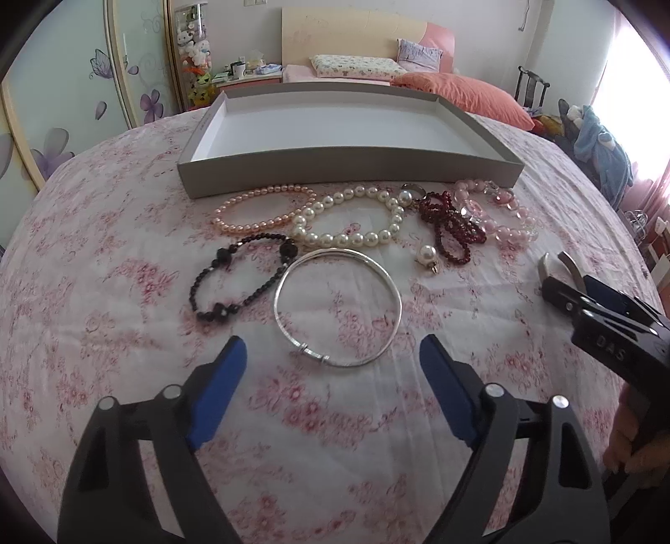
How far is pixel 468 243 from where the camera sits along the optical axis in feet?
0.557

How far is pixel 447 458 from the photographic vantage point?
94 millimetres

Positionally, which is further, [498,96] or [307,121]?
[498,96]

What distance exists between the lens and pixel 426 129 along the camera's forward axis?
0.281 m

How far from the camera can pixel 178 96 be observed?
1.447 metres

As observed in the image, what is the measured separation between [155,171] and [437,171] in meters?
0.278

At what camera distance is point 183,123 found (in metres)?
0.280

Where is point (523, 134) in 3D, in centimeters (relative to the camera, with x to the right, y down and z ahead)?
(41.2, -30.1, 38.4)

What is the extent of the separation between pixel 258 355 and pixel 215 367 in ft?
0.120

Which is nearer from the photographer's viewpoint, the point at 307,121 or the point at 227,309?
the point at 227,309

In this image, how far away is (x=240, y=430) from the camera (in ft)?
0.323

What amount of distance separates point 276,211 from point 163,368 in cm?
12.7

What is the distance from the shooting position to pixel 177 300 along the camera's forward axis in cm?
13.3

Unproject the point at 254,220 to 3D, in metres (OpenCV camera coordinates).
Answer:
(-0.055, -0.036, 0.171)

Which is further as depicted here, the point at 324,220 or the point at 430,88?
the point at 430,88

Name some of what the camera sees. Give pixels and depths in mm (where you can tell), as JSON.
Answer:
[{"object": "pink pearl bracelet", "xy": [260, 209]}, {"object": "grey empty tray", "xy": [351, 165], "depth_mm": 185}, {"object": "dark red bead strand", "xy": [450, 230]}, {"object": "white pearl bracelet", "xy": [351, 221]}, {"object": "thin silver bangle", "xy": [338, 305]}, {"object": "black bead bracelet", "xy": [243, 280]}]

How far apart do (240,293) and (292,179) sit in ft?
0.322

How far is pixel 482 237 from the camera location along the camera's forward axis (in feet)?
0.572
